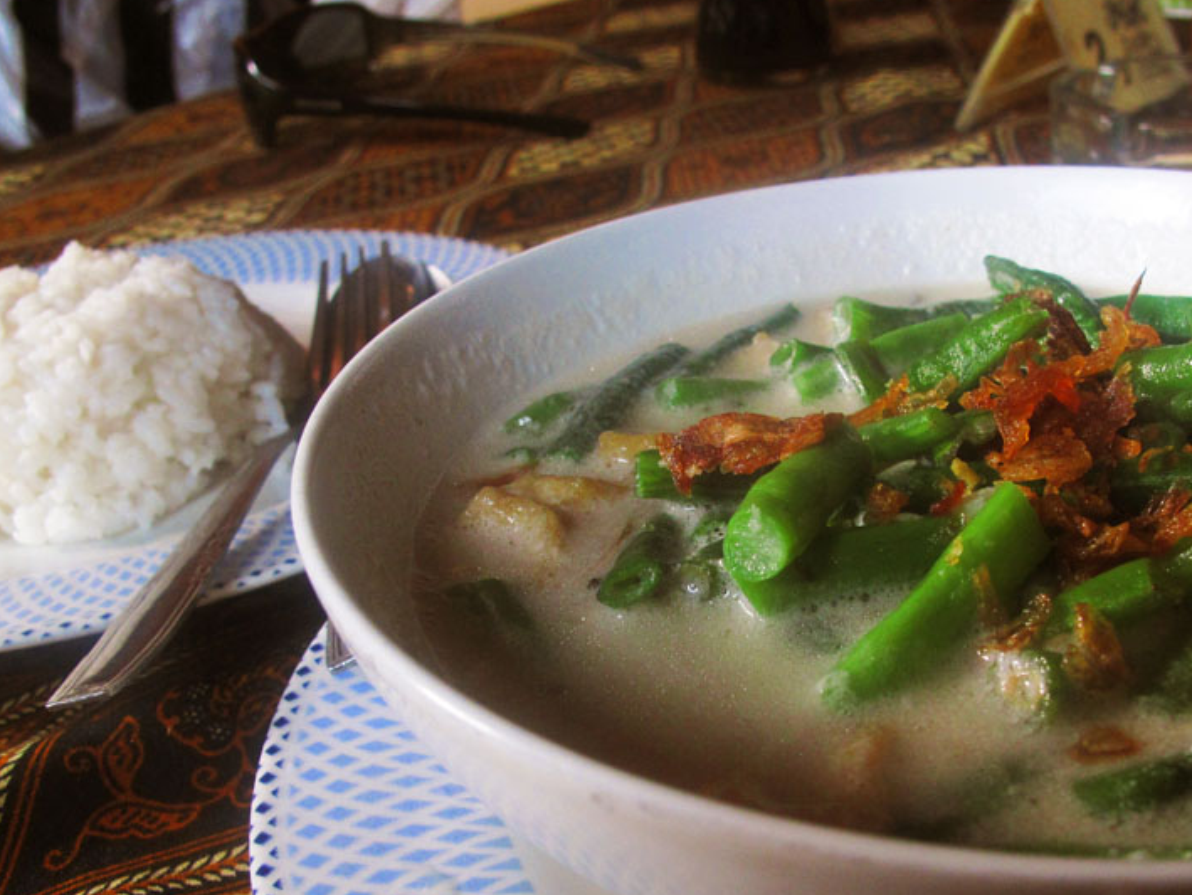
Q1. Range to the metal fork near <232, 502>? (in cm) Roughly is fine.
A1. The camera is 41 cm from the metal fork near <232, 502>.

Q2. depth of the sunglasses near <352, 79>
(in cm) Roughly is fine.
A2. It's 71 cm away.

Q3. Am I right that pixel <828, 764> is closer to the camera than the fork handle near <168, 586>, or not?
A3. yes

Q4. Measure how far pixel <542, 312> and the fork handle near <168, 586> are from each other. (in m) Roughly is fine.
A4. Close to 0.10 m.

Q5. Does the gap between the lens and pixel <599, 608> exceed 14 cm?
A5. yes

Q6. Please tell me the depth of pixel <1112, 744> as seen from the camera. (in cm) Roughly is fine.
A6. 28 cm, roughly.

